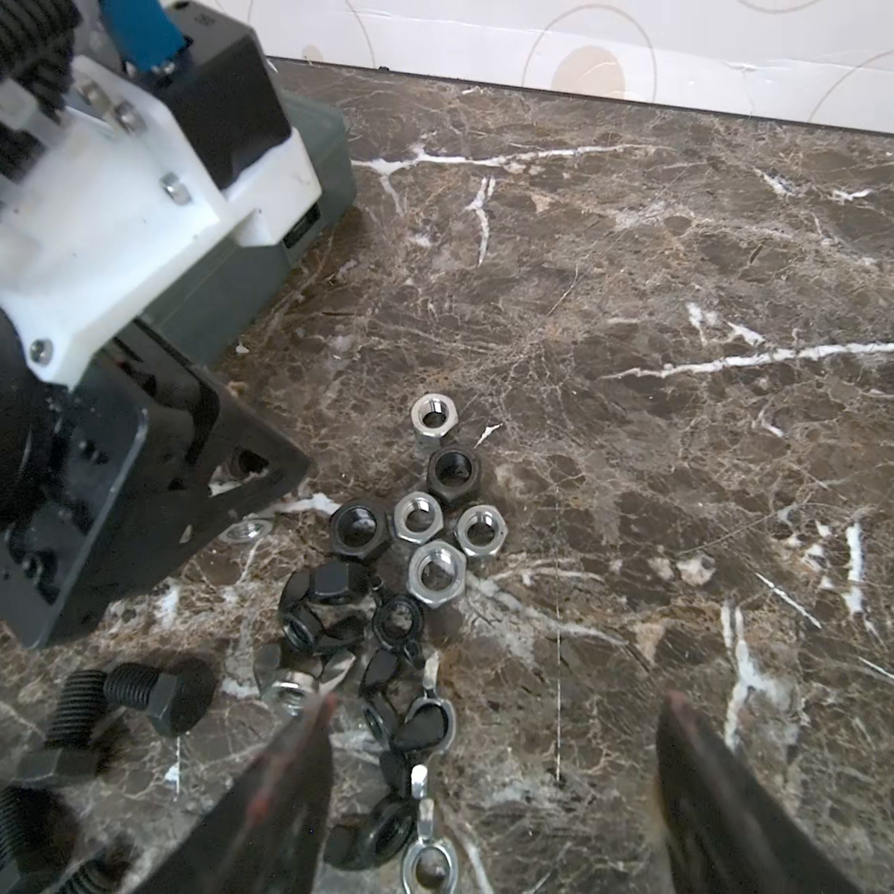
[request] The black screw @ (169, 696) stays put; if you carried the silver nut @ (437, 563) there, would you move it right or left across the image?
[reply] left
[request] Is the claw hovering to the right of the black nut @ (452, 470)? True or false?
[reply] true
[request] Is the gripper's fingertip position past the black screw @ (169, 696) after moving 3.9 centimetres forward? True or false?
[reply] false
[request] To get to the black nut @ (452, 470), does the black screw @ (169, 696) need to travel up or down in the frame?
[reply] up
